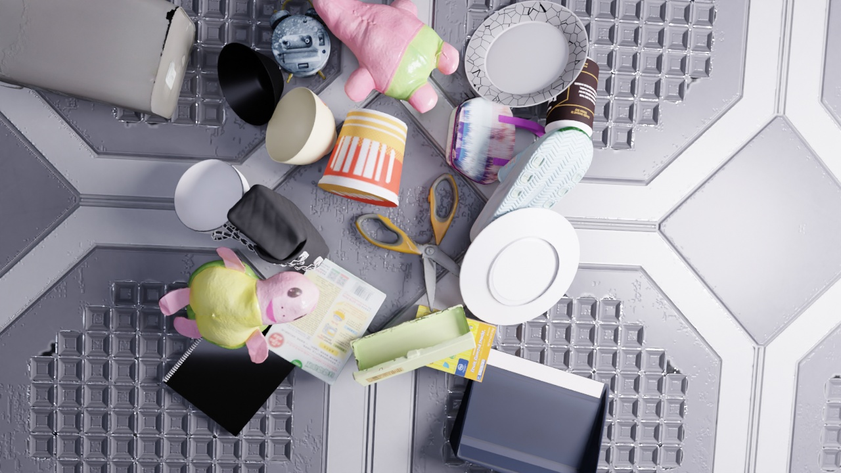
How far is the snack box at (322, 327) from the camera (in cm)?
96.0
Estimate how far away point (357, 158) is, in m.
0.858
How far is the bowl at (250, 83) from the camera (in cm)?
91.5
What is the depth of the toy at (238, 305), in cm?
90.4
